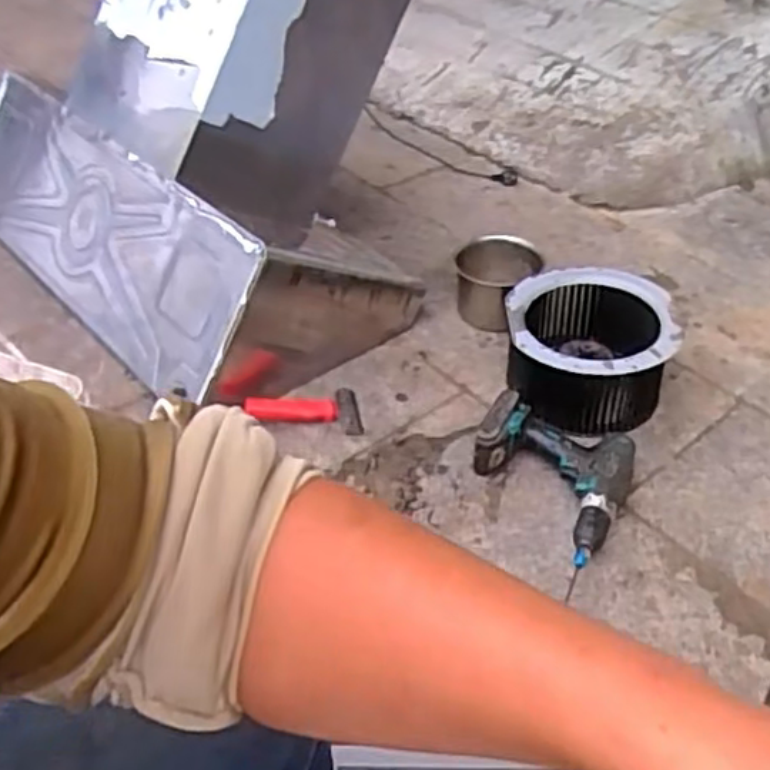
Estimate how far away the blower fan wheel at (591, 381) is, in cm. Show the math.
Opposite edges: (508, 347), (680, 347)
True size ≈ 25.6 cm
Size in pixels = 680 - 508 = 172 px
Focal length ≈ 860 px
Depth = focal length × true size / size in pixels = 860 × 25.6 / 172 = 128.0 cm
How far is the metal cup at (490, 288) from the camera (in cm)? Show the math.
Opposite edges: (498, 234), (498, 333)
True size ≈ 16.9 cm
Size in pixels = 333 - 234 = 99 px
Depth = focal length × true size / size in pixels = 860 × 16.9 / 99 = 146.8 cm
